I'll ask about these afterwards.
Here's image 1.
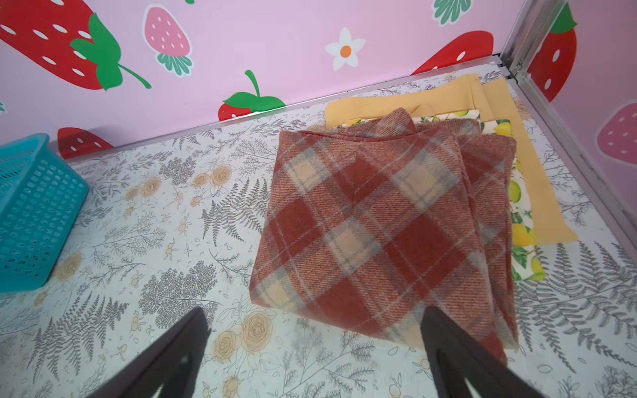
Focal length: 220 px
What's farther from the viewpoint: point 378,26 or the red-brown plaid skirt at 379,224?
Point 378,26 is the farther one.

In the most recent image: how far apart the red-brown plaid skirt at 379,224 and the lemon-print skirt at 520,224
The distance is about 132 millimetres.

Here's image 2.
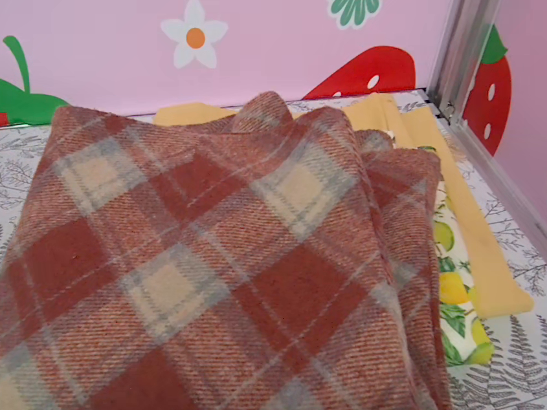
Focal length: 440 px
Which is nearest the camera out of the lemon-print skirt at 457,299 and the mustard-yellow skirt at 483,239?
The lemon-print skirt, it seems.

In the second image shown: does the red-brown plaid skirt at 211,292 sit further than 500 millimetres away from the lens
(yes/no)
no

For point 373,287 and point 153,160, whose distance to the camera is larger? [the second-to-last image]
Point 153,160.

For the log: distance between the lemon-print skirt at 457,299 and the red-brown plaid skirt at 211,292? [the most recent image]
Around 138 millimetres, point to point.

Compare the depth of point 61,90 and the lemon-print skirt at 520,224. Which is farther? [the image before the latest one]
It's point 61,90.

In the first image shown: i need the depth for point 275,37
Its depth is about 353 millimetres.

